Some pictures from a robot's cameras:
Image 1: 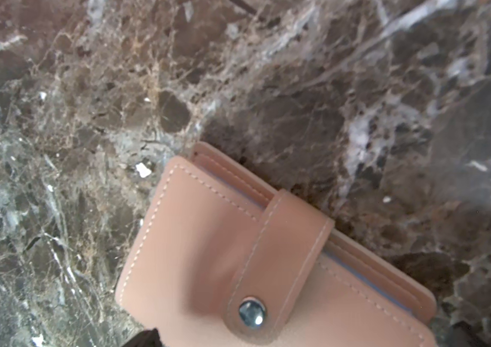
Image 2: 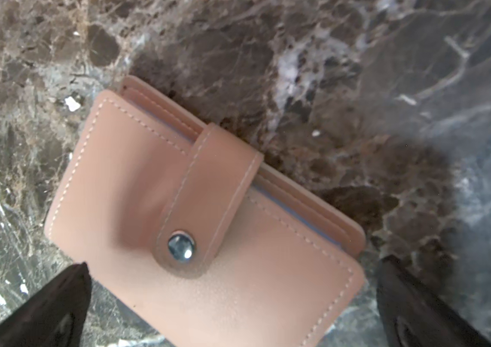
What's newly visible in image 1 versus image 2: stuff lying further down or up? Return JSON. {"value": "up"}
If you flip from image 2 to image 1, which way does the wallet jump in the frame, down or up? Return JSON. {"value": "down"}
